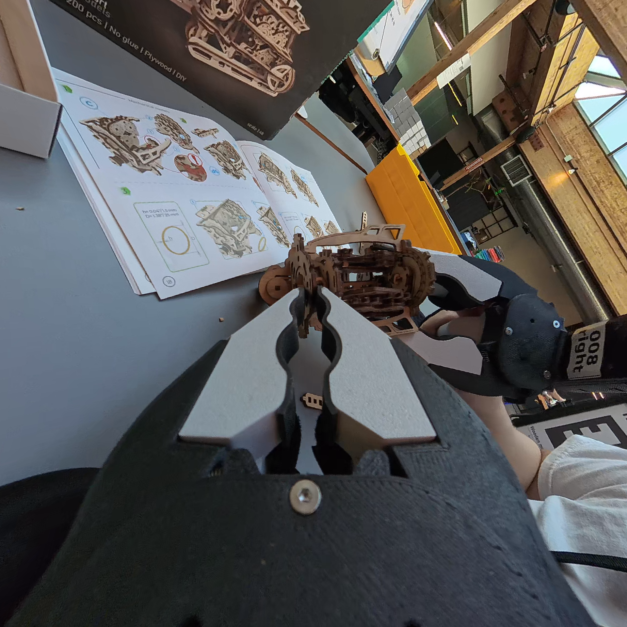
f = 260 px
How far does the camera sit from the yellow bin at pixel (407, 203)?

606 mm

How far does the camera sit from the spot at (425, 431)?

65 mm

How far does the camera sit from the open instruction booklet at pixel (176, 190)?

172 mm

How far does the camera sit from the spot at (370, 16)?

229 mm

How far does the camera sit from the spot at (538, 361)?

196 mm

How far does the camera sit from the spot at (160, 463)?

59 mm

